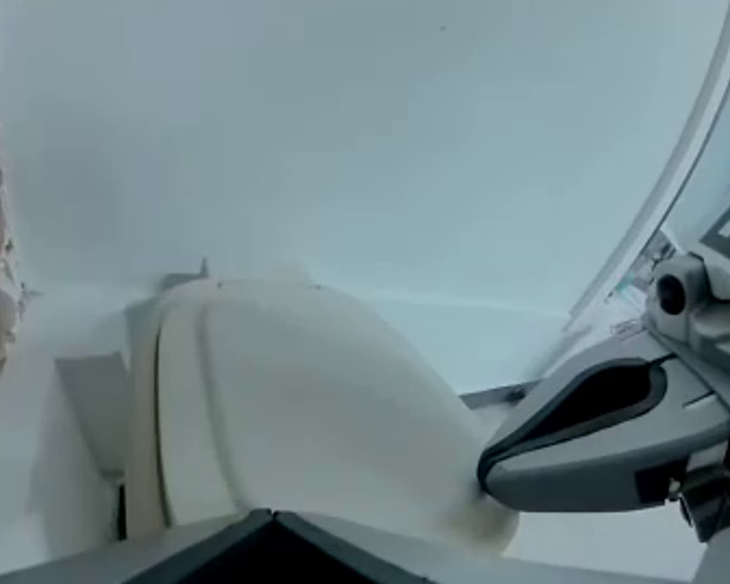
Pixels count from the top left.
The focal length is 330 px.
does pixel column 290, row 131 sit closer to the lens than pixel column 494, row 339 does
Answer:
Yep.
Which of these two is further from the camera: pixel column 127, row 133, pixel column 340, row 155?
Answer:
Pixel column 340, row 155.
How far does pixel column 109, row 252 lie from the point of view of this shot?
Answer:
25.0 centimetres.
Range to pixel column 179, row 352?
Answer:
16.4 centimetres.
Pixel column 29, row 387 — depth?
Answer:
15.9 centimetres.
